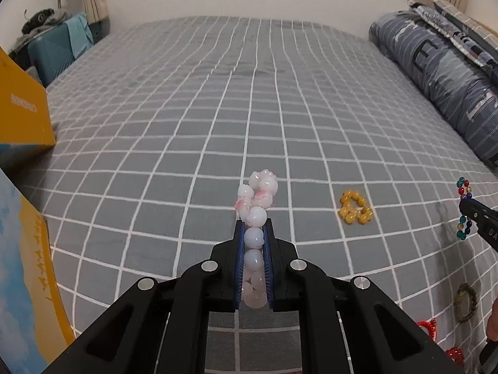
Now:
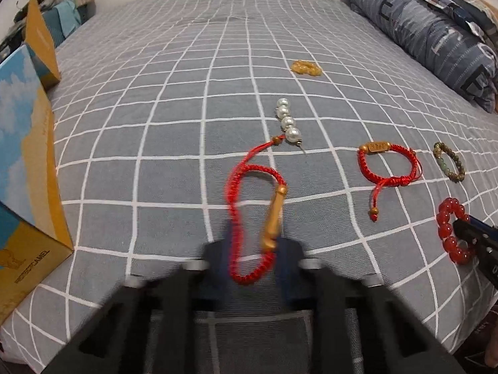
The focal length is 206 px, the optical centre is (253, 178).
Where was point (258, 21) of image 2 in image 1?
[289, 77]
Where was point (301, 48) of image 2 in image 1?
[346, 146]
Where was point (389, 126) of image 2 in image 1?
[423, 290]
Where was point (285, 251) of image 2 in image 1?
on the gripper
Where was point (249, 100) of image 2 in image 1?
hidden
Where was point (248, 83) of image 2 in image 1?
hidden
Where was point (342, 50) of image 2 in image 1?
[386, 138]
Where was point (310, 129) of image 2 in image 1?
hidden
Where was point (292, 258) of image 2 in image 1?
on the gripper
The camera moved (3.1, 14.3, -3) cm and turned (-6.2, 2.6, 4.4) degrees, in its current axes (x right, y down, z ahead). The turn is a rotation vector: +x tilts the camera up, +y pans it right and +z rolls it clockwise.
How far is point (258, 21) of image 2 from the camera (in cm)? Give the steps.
Same point in image 1: (289, 77)
Lens distortion: too large to triangulate
Estimated depth ≈ 43.6 cm
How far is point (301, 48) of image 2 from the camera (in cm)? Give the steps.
Same point in image 1: (346, 146)
Lens distortion: too large to triangulate
Estimated depth ≈ 30.0 cm
